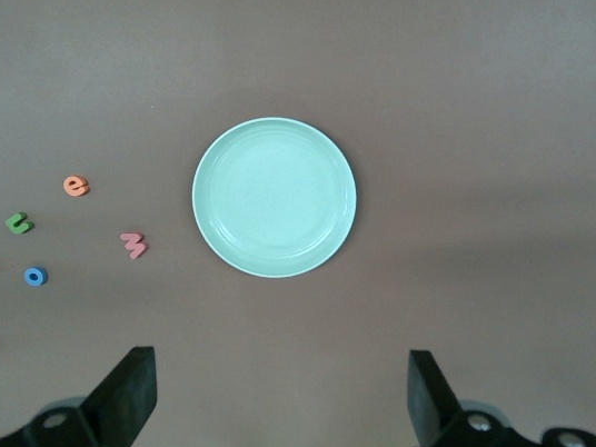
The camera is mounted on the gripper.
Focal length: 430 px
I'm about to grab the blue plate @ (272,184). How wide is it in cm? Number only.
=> 20
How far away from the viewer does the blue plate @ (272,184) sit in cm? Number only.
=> 54
